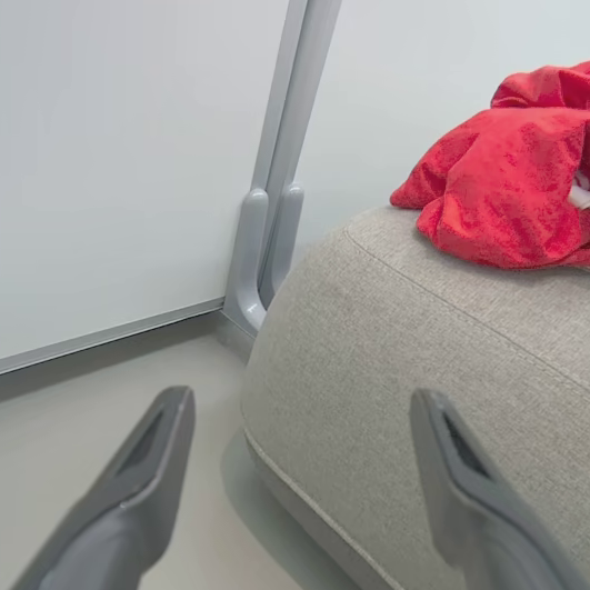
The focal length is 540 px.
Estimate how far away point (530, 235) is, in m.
0.357
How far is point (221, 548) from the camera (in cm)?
54.7
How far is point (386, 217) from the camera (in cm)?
44.9
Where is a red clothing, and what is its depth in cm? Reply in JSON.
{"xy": [569, 178], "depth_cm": 34.9}
